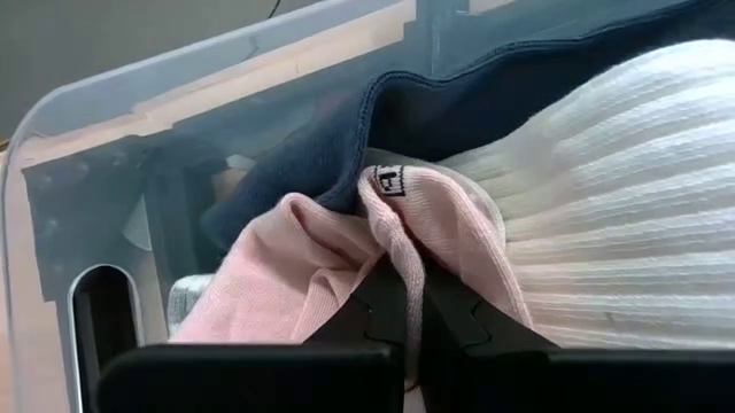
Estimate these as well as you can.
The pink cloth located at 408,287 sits 2.6 centimetres from the gripper's fingertips.
